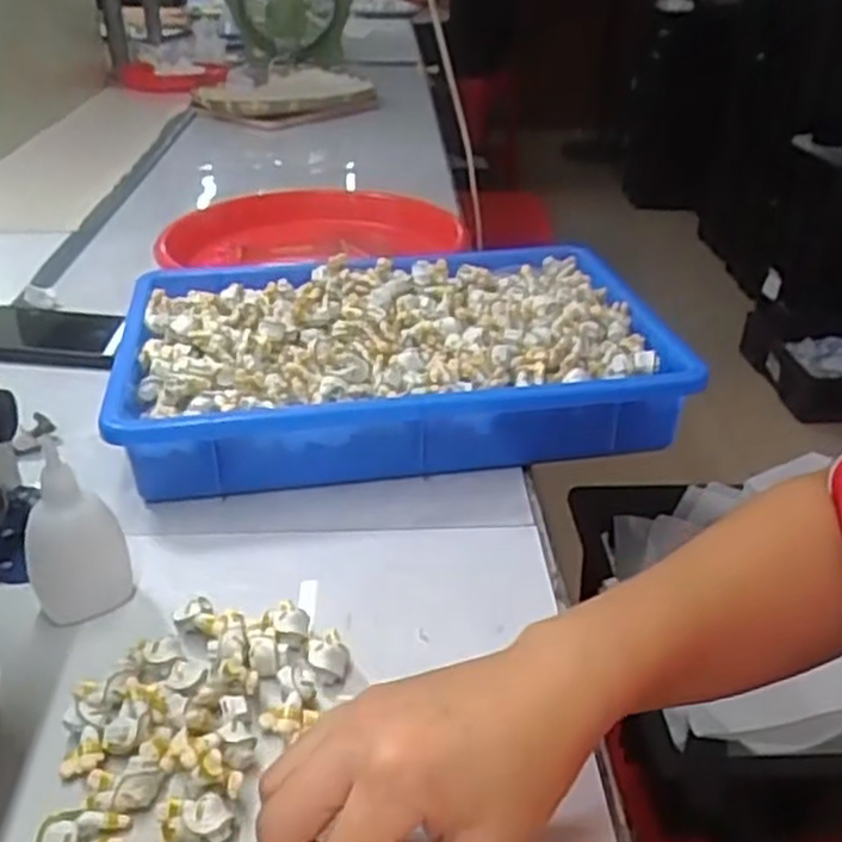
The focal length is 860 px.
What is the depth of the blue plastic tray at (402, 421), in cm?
61.1
